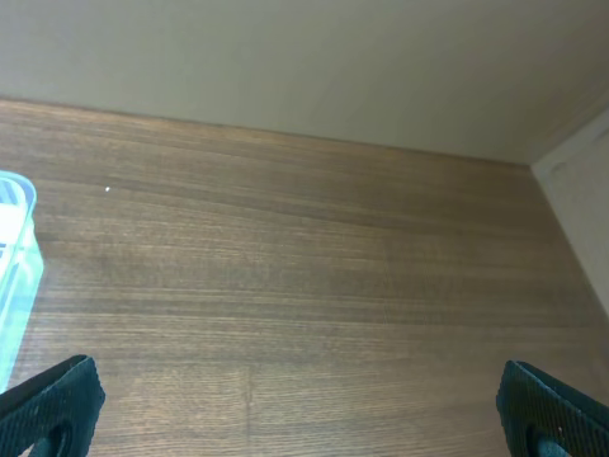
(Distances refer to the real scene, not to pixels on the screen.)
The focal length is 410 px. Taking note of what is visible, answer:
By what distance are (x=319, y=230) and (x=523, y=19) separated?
0.306 m

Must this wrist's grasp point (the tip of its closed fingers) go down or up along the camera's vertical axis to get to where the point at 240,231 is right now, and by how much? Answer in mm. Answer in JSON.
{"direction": "up", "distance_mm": 31}

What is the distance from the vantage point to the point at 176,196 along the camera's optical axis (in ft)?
1.401

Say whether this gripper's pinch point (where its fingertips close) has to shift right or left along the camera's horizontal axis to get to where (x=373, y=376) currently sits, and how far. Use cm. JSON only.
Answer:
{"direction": "right", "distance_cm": 6.8}

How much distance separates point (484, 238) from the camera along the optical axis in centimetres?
54.6

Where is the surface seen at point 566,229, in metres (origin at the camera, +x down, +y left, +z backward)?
(0.001, -0.390, -0.613)

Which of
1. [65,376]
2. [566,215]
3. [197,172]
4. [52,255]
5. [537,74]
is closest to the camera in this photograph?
[65,376]

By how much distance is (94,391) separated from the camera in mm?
92

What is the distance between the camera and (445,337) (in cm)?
44.6

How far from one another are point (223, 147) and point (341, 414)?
1.021 feet

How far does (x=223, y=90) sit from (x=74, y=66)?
0.149 m

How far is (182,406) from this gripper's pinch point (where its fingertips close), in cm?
27.4

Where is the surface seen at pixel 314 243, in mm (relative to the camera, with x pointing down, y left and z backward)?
(16, -10, -453)

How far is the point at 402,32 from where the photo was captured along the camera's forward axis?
420 mm

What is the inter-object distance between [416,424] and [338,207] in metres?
0.243

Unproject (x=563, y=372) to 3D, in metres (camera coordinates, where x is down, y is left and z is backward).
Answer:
(0.166, -0.298, -0.474)

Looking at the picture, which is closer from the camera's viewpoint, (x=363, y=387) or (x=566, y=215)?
(x=363, y=387)

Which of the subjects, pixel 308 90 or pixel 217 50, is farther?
pixel 308 90

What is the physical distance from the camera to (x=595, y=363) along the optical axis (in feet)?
1.630

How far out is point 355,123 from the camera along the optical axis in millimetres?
529

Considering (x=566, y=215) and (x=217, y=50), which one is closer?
(x=217, y=50)

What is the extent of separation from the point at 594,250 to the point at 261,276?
47.4 centimetres

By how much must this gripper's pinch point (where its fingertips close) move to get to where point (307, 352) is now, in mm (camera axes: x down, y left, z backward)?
(81, -5, -290)

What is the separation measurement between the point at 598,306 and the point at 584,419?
599 millimetres

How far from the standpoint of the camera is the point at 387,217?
50.8 centimetres

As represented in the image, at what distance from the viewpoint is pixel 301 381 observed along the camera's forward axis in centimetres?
36.9

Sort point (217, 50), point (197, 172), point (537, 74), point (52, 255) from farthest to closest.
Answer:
point (537, 74), point (197, 172), point (217, 50), point (52, 255)
